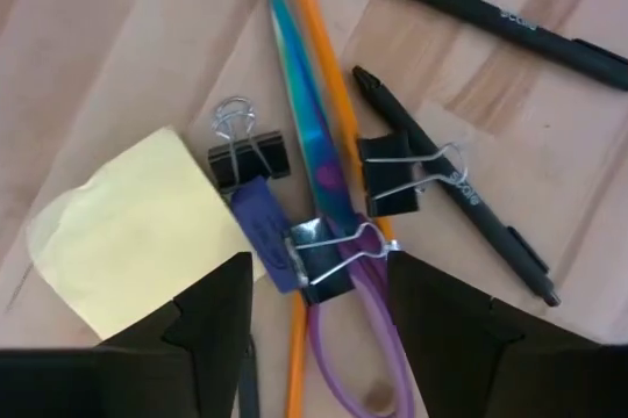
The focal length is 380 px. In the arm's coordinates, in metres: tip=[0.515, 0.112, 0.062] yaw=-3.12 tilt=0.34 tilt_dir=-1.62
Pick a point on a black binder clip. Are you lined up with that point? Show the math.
Black binder clip: at (393, 189)
Spot straight below the gripper: (312, 250)
Gap right in the picture ≈ 0.033 m
Gap up in the picture ≈ 0.026 m
Picture right, in the arm's axes = (cos(yaw), sin(yaw)) = (cos(-3.12), sin(-3.12)) = (-1.000, -0.022)
Picture up, in the arm's axes = (-sin(yaw), cos(yaw)) = (0.022, -1.000)
Move = gap right · picture right + gap up · picture up = 0.033 · (-1.000, -0.022) + 0.026 · (0.022, -1.000) = (-0.032, -0.027) m
Goal = tip + move = (0.515, 0.112) + (-0.032, -0.027) = (0.483, 0.085) m
Length of the move = √((-0.032)² + (-0.027)²) = 0.042 m
Lined up (within 0.02 m)? 0.042 ≥ 0.02, so no
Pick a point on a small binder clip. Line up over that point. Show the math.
Small binder clip: at (251, 157)
Spot straight below the gripper: (312, 250)
Gap right in the picture ≈ -0.026 m
Gap up in the picture ≈ 0.041 m
Picture right, in the arm's axes = (cos(yaw), sin(yaw)) = (cos(-3.12), sin(-3.12)) = (-1.000, -0.022)
Picture up, in the arm's axes = (-sin(yaw), cos(yaw)) = (0.022, -1.000)
Move = gap right · picture right + gap up · picture up = -0.026 · (-1.000, -0.022) + 0.041 · (0.022, -1.000) = (0.027, -0.040) m
Goal = tip + move = (0.515, 0.112) + (0.027, -0.040) = (0.542, 0.072) m
Length of the move = √(0.027² + (-0.040)²) = 0.048 m
Already lined up (within 0.02 m)? 0.048 ≥ 0.02, so no
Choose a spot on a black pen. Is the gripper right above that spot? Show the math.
Black pen: at (501, 236)
Spot straight below the gripper: (312, 250)
Gap right in the picture ≈ 0.091 m
Gap up in the picture ≈ 0.005 m
Picture right, in the arm's axes = (cos(yaw), sin(yaw)) = (cos(-3.12), sin(-3.12)) = (-1.000, -0.022)
Picture up, in the arm's axes = (-sin(yaw), cos(yaw)) = (0.022, -1.000)
Move = gap right · picture right + gap up · picture up = 0.091 · (-1.000, -0.022) + 0.005 · (0.022, -1.000) = (-0.091, -0.007) m
Goal = tip + move = (0.515, 0.112) + (-0.091, -0.007) = (0.424, 0.105) m
Length of the move = √((-0.091)² + (-0.007)²) = 0.091 m
Lined up (within 0.02 m)? 0.091 ≥ 0.02, so no
